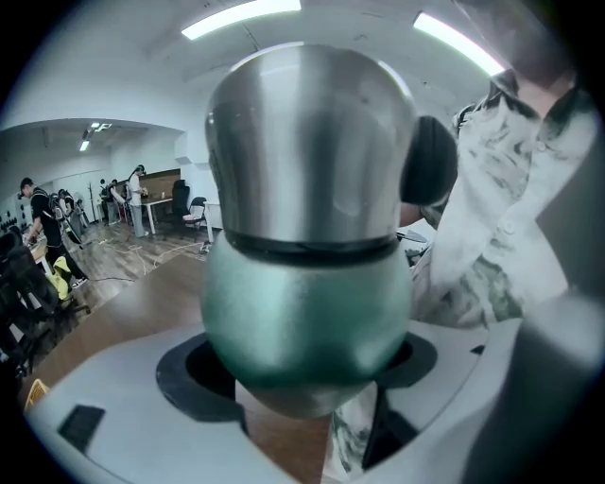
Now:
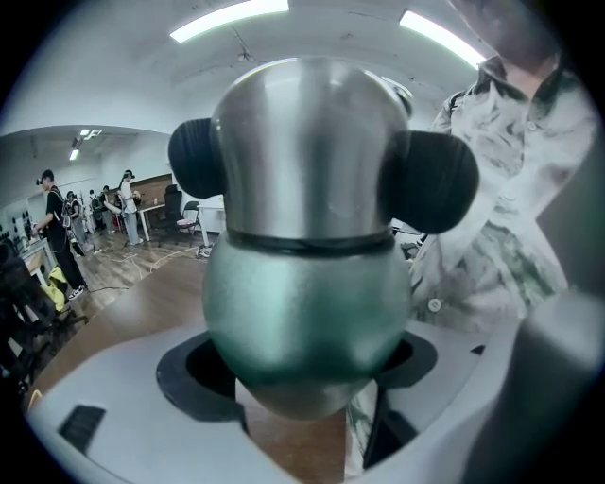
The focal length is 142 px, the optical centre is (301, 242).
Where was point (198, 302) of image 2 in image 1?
[197, 303]
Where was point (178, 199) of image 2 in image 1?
[185, 194]
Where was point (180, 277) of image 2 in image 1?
[182, 275]
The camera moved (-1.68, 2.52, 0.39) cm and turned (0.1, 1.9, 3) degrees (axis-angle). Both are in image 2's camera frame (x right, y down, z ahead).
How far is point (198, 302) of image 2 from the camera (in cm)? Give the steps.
Match in image 1: (197, 303)
Lens distortion: too large to triangulate
Depth by eye ≈ 39.2 cm
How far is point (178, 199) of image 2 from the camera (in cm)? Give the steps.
Match in image 1: (185, 194)
Lens distortion: too large to triangulate
Depth by eye ≈ 248.9 cm
